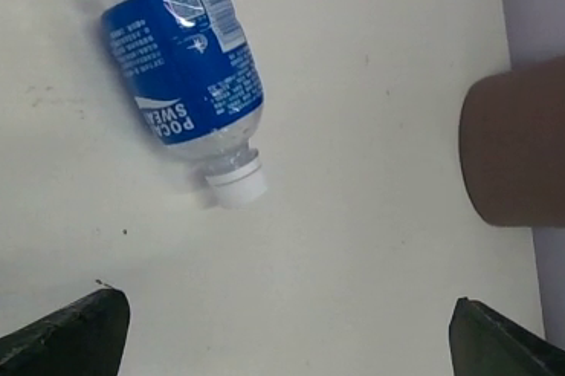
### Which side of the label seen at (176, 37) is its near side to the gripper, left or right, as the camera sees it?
right

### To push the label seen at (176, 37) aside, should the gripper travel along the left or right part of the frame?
left

